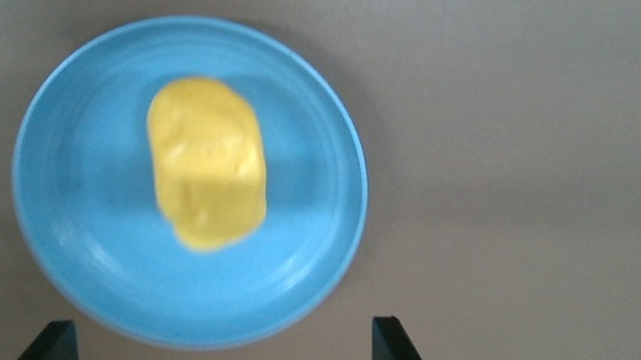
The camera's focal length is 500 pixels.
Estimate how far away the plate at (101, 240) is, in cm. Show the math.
Actual size ≈ 20.1 cm
Edge pixels: (13, 182), (367, 182)
Size in pixels = 367 - 13 = 354 px
Distance = focal length · actual size / size in pixels = 500 · 20.1 / 354 = 28.4 cm
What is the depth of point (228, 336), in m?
0.310
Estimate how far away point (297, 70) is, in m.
0.273
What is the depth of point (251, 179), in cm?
26.2
